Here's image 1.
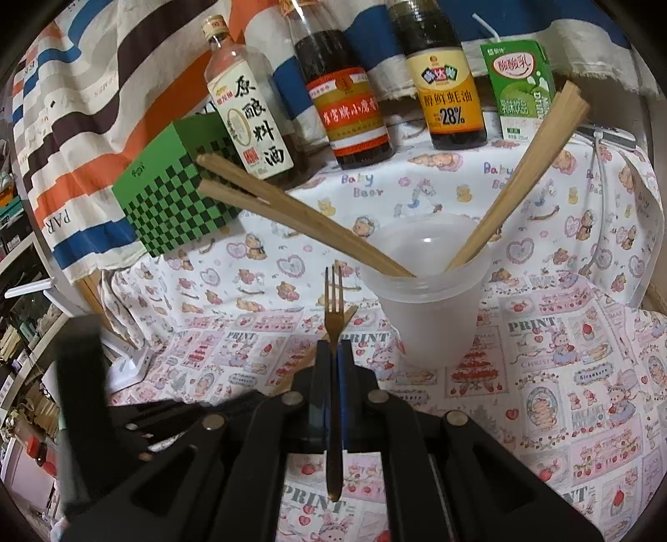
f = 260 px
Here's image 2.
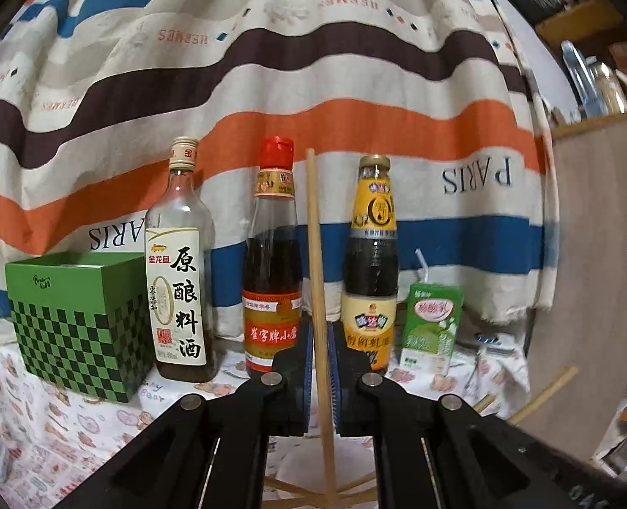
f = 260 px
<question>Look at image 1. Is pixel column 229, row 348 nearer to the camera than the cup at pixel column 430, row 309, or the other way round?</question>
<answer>the cup at pixel column 430, row 309</answer>
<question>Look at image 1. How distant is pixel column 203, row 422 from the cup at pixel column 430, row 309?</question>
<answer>13.6 cm</answer>
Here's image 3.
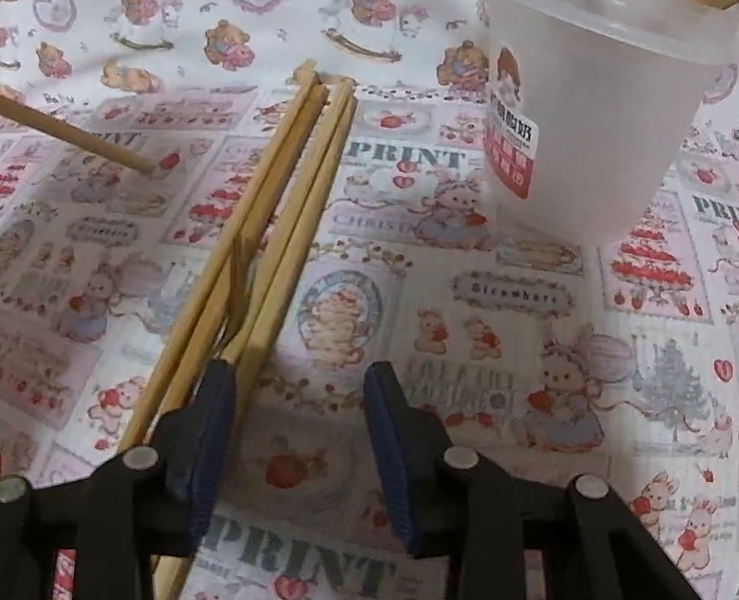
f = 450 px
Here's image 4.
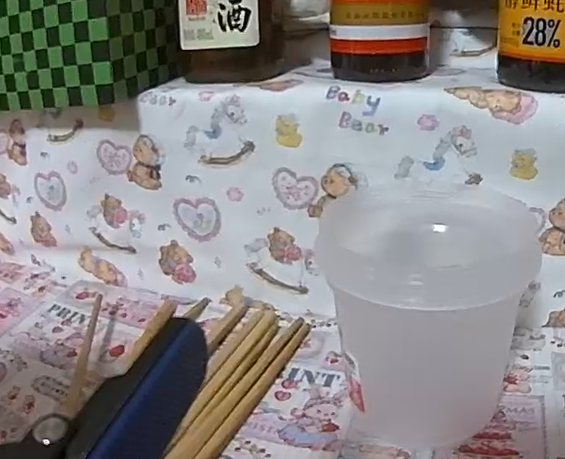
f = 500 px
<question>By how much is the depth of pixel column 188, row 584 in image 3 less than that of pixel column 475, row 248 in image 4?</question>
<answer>9.9 cm</answer>
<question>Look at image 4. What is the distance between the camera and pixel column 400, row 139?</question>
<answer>26.0 cm</answer>
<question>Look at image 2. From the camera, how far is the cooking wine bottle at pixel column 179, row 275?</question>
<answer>22.1 cm</answer>
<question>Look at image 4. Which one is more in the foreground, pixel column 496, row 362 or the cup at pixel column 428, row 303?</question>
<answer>the cup at pixel column 428, row 303</answer>
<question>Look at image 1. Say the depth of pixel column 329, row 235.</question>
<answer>13.9 cm</answer>
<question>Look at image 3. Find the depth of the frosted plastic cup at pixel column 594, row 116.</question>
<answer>11.4 cm</answer>
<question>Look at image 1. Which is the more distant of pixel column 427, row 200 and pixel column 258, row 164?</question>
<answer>pixel column 258, row 164</answer>
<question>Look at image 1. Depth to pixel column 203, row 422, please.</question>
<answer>6.4 cm</answer>
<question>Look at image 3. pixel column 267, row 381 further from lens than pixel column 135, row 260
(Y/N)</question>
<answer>N</answer>
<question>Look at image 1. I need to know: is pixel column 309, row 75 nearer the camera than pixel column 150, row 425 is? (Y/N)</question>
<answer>N</answer>
